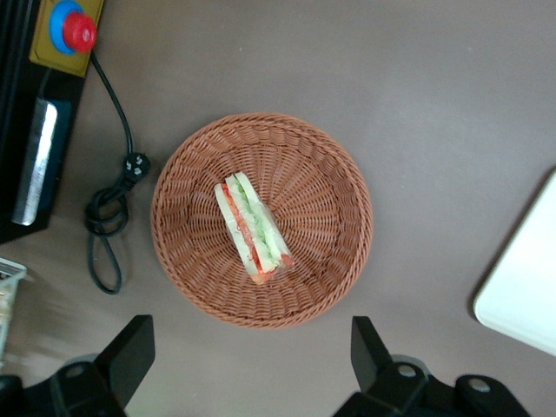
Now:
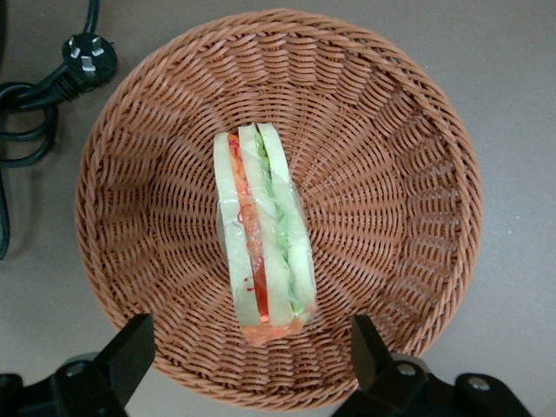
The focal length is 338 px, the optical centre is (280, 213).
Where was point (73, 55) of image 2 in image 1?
[128, 168]
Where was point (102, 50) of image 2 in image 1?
[141, 160]
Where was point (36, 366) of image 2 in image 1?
[155, 344]
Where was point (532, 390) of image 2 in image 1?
[449, 275]
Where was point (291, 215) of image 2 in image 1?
[262, 219]
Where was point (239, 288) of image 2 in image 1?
[245, 260]
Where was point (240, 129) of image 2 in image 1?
[226, 179]
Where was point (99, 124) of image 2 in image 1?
[154, 201]
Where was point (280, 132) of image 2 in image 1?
[248, 173]
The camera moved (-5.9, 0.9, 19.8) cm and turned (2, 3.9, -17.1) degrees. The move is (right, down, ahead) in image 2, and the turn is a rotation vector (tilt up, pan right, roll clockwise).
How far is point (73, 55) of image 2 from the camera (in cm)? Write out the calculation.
In image 1: (128, 168)
Lens distortion: small
With the camera's turn undone = (128, 168) rotated by (-2, -3.9, 17.1) degrees = (120, 131)
Parallax in y = 131 - 55 = 76 px
Pixels from centre = 131 - 213 = -82 px
Depth = (focal length · move down - pixels from centre · move ahead) / parallax = (338 · 0.9 - (-82) · 19.8) / 76 = (304.2 - (-1623.6)) / 76 = 1927.8 / 76 = 25.4 cm
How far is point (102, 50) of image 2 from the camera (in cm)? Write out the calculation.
In image 1: (141, 160)
Lens distortion: small
With the camera's turn undone = (141, 160) rotated by (-2, -3.9, 17.1) degrees = (135, 128)
Parallax in y = 128 - 50 = 78 px
Pixels from centre = 128 - 213 = -85 px
Depth = (focal length · move down - pixels from centre · move ahead) / parallax = (338 · 0.9 - (-85) · 19.8) / 78 = (304.2 - (-1683)) / 78 = 1987.2 / 78 = 25.5 cm
